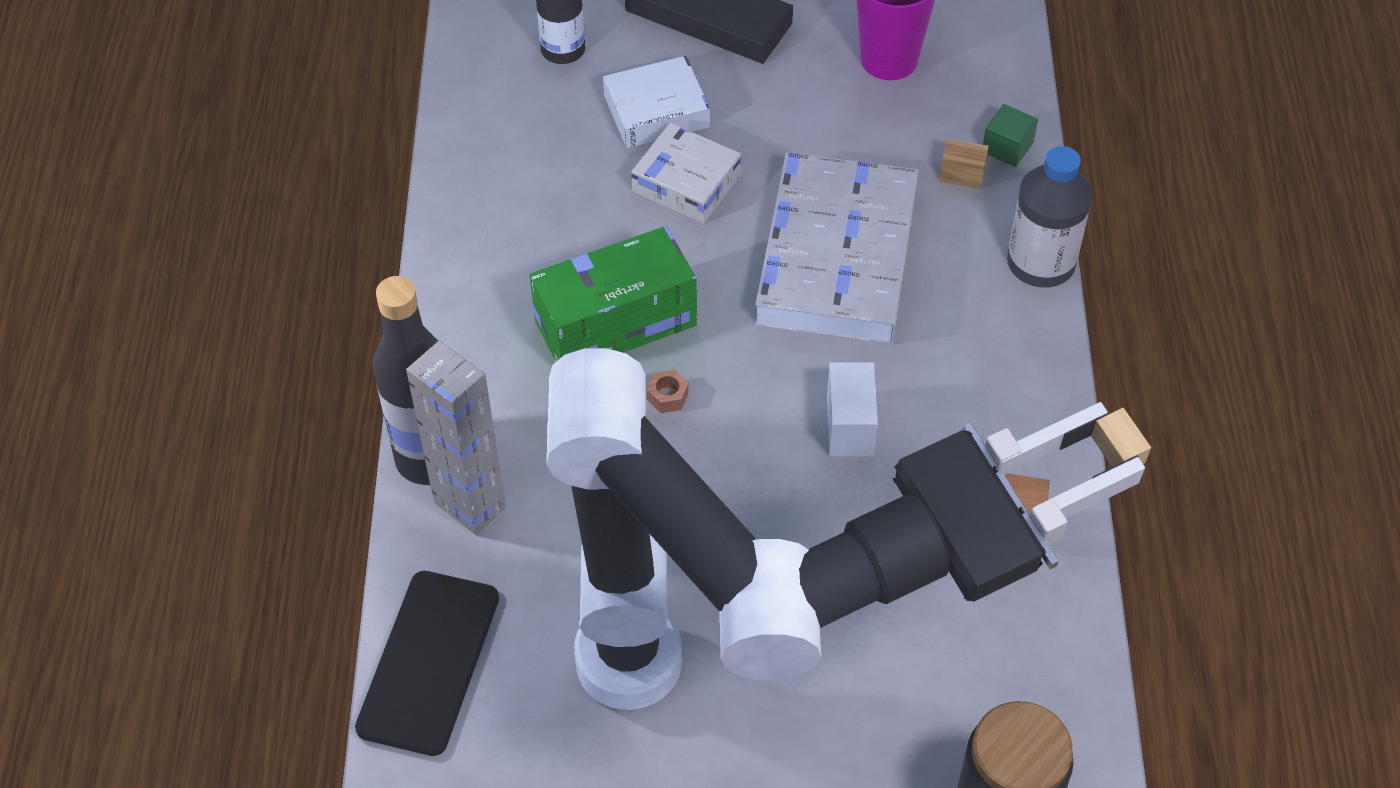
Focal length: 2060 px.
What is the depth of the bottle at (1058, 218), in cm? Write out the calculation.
Actual size ~ 6.2 cm
Endpoints: (1016, 209), (1085, 224)
Apparent size = sqrt((1085 - 1016)**2 + (224 - 209)**2) = 71 px
Depth = focal length * actual size / apparent size = 2060 * 6.2 / 71 = 179.9 cm
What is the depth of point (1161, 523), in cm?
262.6
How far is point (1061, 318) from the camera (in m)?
1.852
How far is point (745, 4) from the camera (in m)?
2.042
